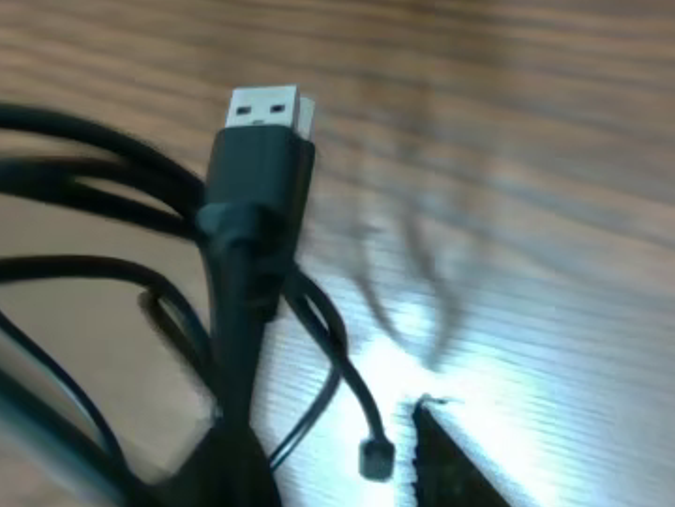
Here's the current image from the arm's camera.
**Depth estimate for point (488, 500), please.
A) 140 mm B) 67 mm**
B) 67 mm

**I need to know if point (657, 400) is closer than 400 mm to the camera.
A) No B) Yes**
B) Yes

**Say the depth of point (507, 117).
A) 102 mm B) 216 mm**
B) 216 mm

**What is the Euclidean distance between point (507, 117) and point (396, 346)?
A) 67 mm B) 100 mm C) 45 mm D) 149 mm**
B) 100 mm

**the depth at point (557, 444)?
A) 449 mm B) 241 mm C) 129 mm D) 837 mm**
B) 241 mm

